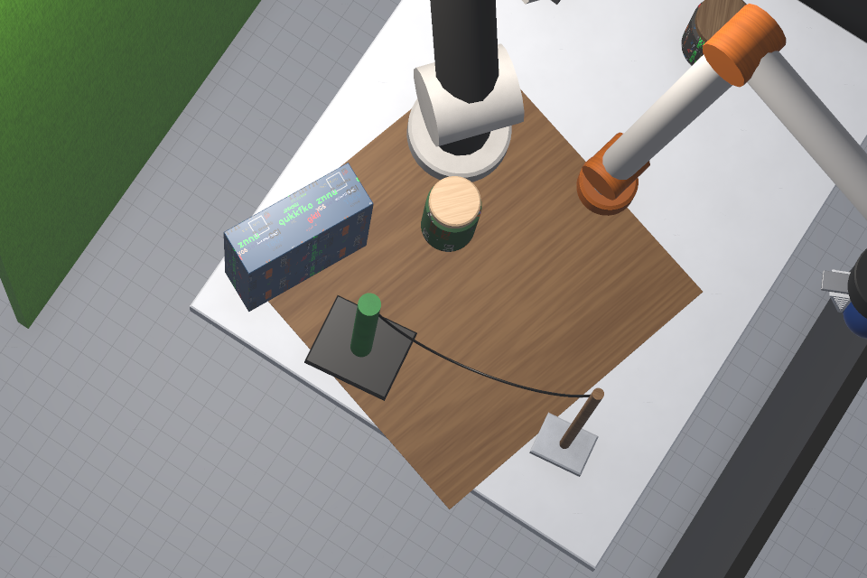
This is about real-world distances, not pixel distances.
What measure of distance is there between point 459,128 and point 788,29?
20.07 inches

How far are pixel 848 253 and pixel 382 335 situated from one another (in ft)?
4.042

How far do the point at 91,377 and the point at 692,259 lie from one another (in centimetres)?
117.2

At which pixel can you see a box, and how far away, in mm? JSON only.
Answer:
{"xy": [297, 237], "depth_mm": 2926}

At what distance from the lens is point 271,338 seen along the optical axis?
3095mm

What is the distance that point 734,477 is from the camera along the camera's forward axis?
12.066ft

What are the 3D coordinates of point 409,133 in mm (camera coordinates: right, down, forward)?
(-29, -190, 3132)

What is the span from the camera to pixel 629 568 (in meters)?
3.937

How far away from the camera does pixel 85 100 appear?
344.0 cm

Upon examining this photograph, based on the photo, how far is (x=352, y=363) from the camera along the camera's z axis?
3.078 meters

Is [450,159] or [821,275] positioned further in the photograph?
[821,275]

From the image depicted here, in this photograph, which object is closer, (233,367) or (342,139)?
(342,139)

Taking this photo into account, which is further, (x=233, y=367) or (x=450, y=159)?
(x=233, y=367)

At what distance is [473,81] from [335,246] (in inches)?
10.43

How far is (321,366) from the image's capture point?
10.086 ft

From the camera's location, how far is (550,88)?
3.194 meters

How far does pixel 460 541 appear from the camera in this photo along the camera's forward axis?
3.929 metres

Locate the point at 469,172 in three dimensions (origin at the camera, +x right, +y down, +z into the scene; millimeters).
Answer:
(43, -142, 3123)
